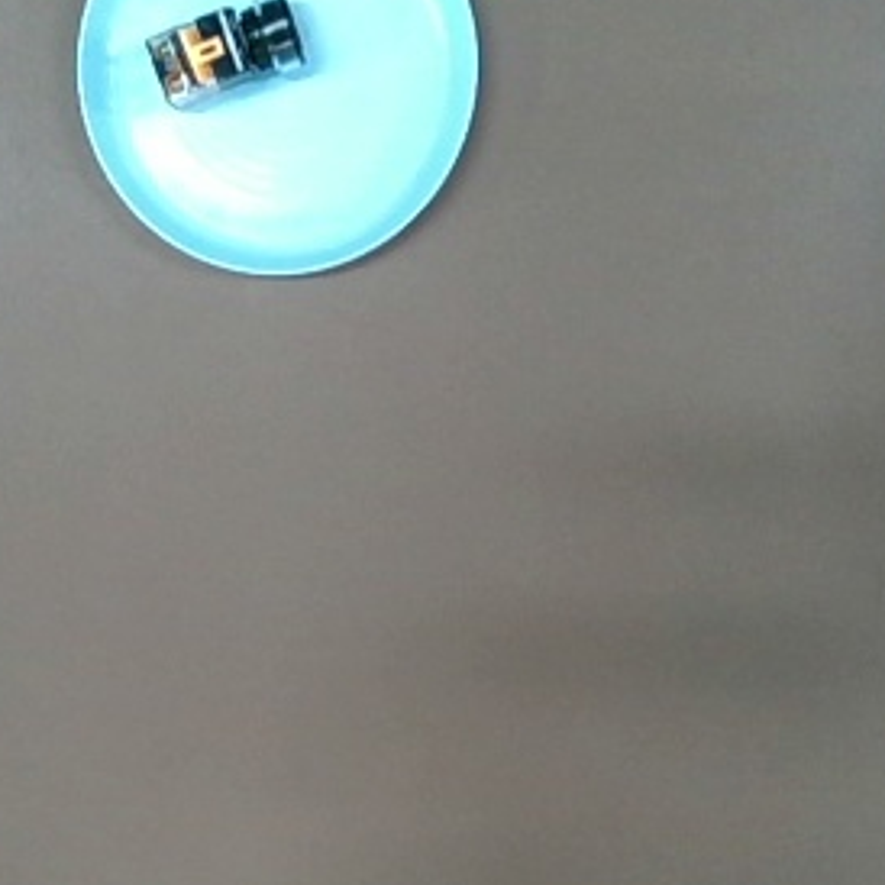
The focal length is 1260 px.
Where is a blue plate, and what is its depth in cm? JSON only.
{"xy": [289, 179], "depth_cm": 59.8}
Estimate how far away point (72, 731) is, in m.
0.663
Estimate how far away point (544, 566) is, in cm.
63.2
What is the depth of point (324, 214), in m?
0.599
